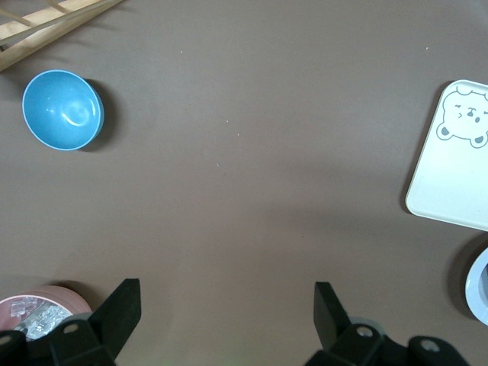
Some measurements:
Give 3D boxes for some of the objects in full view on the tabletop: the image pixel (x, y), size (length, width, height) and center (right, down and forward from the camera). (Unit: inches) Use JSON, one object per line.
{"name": "blue bowl", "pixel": [62, 110], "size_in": [5.1, 5.0, 1.9], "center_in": [-12.7, -5.1, 21.2]}

